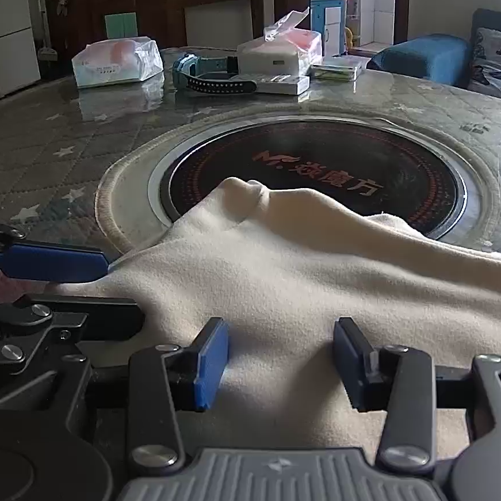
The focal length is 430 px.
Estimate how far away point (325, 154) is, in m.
0.363
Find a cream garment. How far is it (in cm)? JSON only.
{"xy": [280, 264], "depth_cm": 20.4}
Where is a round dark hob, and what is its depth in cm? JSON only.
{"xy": [377, 171], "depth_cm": 33.5}
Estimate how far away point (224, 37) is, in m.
2.512
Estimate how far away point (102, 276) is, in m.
0.196
